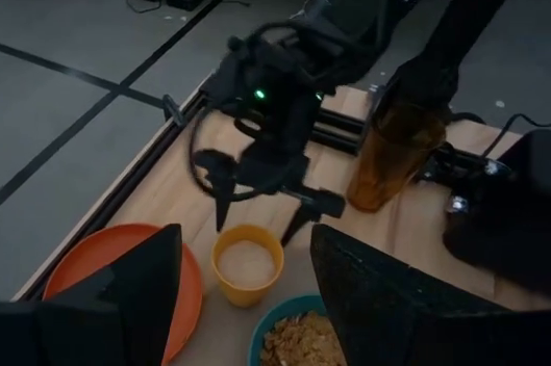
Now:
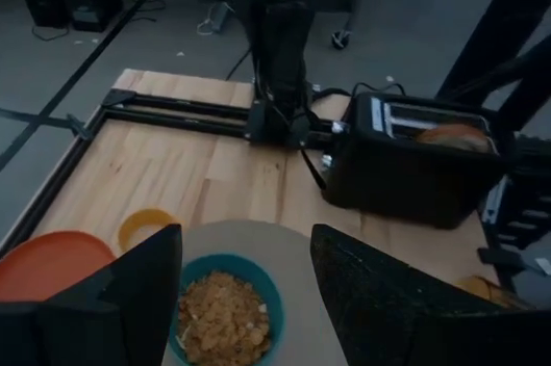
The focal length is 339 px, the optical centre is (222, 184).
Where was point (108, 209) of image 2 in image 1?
[194, 208]
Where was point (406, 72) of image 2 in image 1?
[521, 100]
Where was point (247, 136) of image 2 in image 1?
[358, 154]
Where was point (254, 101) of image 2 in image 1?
[372, 114]
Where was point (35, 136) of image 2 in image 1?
[112, 106]
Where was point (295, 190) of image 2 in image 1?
[410, 230]
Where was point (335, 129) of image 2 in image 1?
[491, 170]
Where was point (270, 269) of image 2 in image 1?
hidden
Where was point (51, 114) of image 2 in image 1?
[131, 86]
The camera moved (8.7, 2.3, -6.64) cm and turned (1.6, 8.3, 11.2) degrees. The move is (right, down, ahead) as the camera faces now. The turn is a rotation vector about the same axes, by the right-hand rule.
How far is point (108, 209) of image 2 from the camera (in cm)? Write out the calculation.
Same point in image 1: (194, 208)
Lens distortion: small
Corrected for the turn = (194, 208) rotated by (-1.6, -8.3, -11.2) degrees = (150, 228)
Parallax in x = 150 − 108 = 42 px
Pixels from centre = 150 − 222 = -72 px
Depth = (focal length × move right − pixels from centre × move ahead) ÷ parallax = (339 × 8.7 − (-72) × (-6.64)) ÷ 42 = (2949.3 − 478.08) ÷ 42 = 2471.22 ÷ 42 = 58.8 cm
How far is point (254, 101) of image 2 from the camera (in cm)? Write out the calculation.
Same point in image 1: (372, 114)
Lens distortion: small
Corrected for the turn = (372, 114) rotated by (-1.6, -8.3, -11.2) degrees = (302, 105)
Parallax in x = 302 − 254 = 48 px
Pixels from centre = 302 − 222 = 80 px
Depth = (focal length × move right − pixels from centre × move ahead) ÷ parallax = (339 × 8.7 − 80 × (-6.64)) ÷ 48 = (2949.3 − (-531.2)) ÷ 48 = 3480.5 ÷ 48 = 72.5 cm
